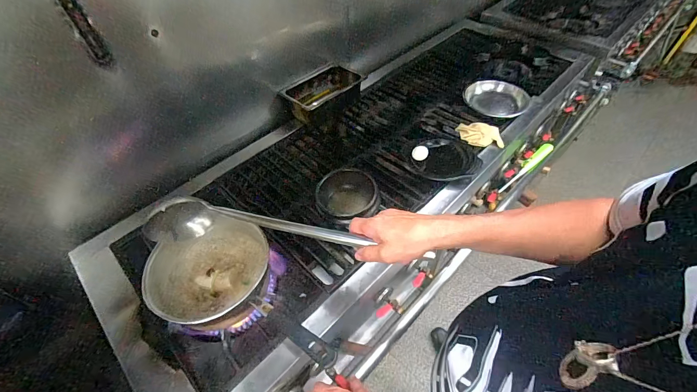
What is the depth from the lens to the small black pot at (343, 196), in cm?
82.4
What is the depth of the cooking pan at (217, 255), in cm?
66.9
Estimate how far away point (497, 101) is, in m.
1.073
